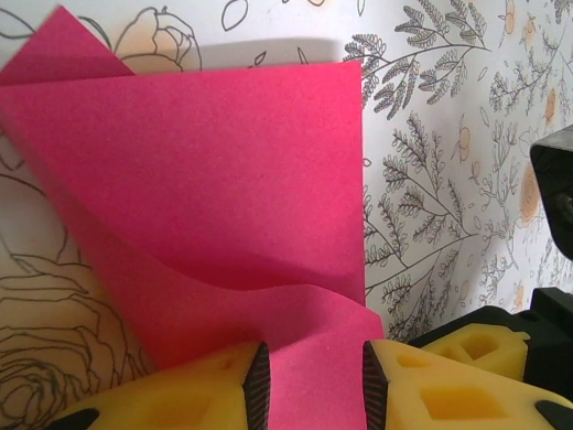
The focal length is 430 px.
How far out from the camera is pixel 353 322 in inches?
4.39

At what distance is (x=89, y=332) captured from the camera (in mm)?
74

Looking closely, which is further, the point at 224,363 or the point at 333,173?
the point at 333,173

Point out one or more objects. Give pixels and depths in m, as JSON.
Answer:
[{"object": "sheet", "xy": [227, 180], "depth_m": 0.084}, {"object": "tabletop", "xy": [480, 103], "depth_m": 0.176}]

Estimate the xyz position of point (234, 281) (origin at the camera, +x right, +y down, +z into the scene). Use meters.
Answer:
(-0.011, 0.014, 0.090)

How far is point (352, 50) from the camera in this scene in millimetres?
111

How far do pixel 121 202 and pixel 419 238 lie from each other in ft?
0.36

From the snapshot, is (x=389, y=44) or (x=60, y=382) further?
(x=389, y=44)

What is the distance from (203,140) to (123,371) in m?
0.04

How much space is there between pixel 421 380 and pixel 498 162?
0.16 metres

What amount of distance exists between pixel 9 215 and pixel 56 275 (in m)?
0.01

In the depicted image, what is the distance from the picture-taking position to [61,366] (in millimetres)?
71

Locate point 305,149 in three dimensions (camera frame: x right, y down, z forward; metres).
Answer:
(0.004, -0.015, 0.097)

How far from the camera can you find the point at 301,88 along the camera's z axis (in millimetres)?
94

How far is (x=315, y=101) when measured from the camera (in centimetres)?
9.8

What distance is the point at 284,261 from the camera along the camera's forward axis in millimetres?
98

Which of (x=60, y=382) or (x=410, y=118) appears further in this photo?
(x=410, y=118)

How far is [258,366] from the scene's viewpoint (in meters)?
0.08
